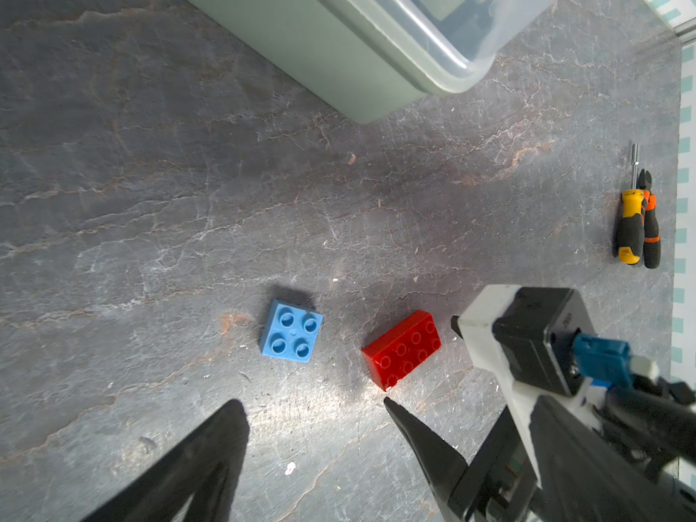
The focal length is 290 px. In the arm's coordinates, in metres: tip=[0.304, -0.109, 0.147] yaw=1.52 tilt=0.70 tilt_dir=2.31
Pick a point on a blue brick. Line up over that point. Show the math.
Blue brick: pixel (291, 332)
Where the gripper would land: (297, 336)
Offset right in the picture ≈ -0.004 m
Offset up in the picture ≈ 0.004 m
Picture right, in the arm's axes = (cos(yaw), sin(yaw)) = (cos(1.52), sin(1.52)) = (0.051, 0.999)
Picture up, in the arm's axes = (-sin(yaw), cos(yaw)) = (-0.999, 0.051)
Move = offset right · picture right + offset up · picture up = -0.004 · (0.051, 0.999) + 0.004 · (-0.999, 0.051) = (-0.004, -0.004) m
New position = tip + move = (0.304, -0.109) + (-0.004, -0.004) = (0.300, -0.113) m
Distance to move = √((-0.004)² + (-0.004)²) = 0.006 m
Already lined up (within 0.02 m)? 0.006 < 0.02, so yes
